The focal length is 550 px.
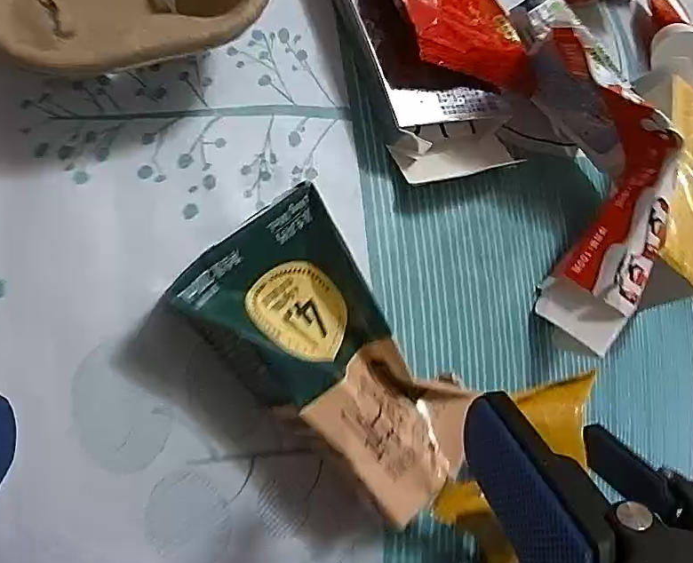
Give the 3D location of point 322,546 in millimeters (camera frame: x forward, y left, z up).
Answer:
(181, 5, -96)

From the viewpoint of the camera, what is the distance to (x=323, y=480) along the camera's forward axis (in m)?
0.186

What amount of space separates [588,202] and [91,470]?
252mm

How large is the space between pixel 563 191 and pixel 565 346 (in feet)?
0.245

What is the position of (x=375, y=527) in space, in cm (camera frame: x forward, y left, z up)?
(19.0, -1.4, -9.2)

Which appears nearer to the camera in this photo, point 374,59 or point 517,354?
point 374,59

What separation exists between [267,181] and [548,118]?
149 mm

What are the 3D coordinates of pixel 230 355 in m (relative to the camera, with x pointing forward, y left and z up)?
(0.160, 0.034, -0.022)

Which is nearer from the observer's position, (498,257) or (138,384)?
(138,384)

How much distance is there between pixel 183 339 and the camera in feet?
0.571

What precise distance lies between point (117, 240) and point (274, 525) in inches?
4.43

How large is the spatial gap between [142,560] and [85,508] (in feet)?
0.087

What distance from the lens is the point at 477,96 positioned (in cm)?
21.5

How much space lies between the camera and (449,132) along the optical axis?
21.2 centimetres

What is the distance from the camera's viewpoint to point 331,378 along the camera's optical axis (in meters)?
0.155

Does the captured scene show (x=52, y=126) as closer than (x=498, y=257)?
Yes

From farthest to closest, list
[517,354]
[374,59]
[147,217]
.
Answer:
[517,354]
[374,59]
[147,217]

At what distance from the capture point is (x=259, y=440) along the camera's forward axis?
179 mm

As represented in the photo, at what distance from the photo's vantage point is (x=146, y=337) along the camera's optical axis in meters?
0.169

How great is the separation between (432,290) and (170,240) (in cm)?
10.2

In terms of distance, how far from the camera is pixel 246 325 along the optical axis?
14.6cm

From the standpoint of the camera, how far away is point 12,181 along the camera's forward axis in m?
0.158

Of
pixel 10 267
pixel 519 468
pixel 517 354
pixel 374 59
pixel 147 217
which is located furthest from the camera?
pixel 517 354
